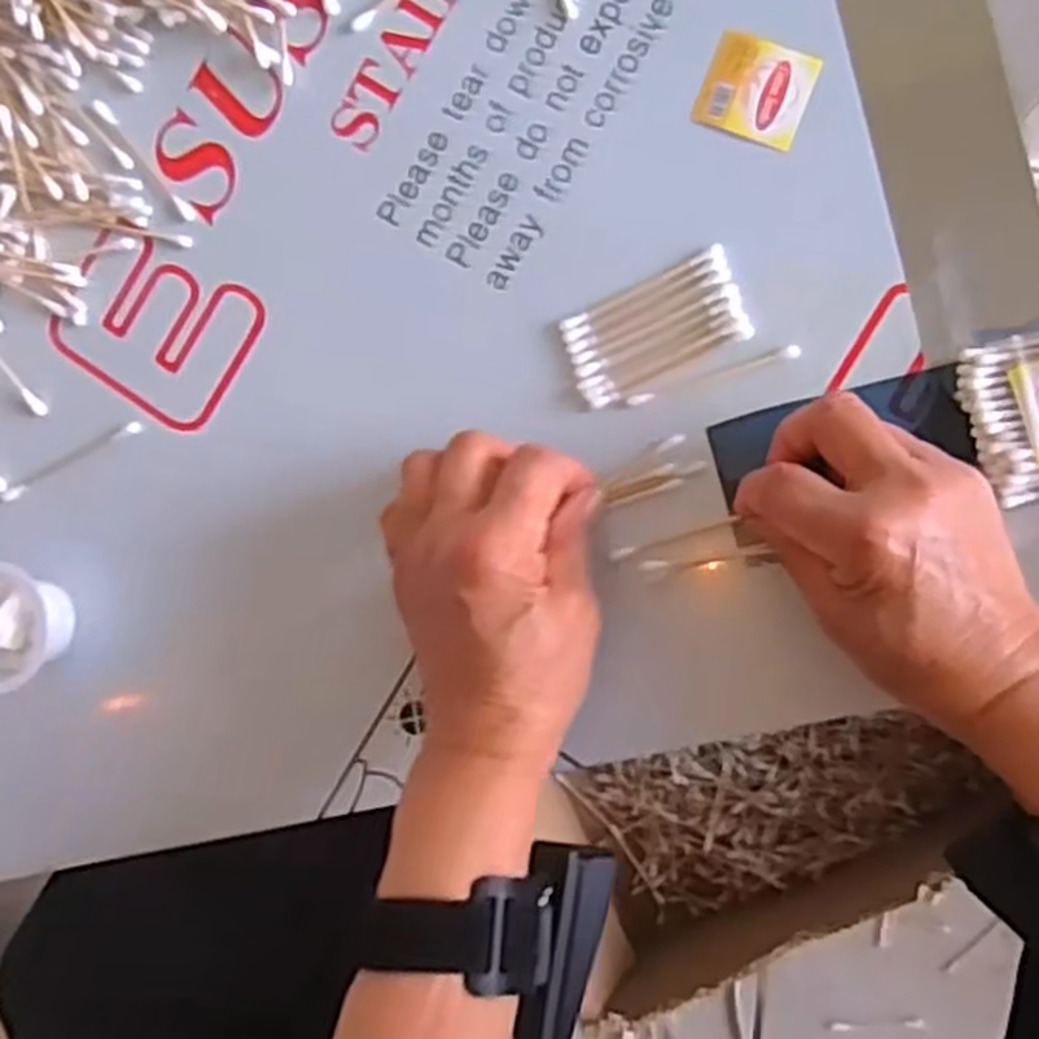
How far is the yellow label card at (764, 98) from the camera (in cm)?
41.5
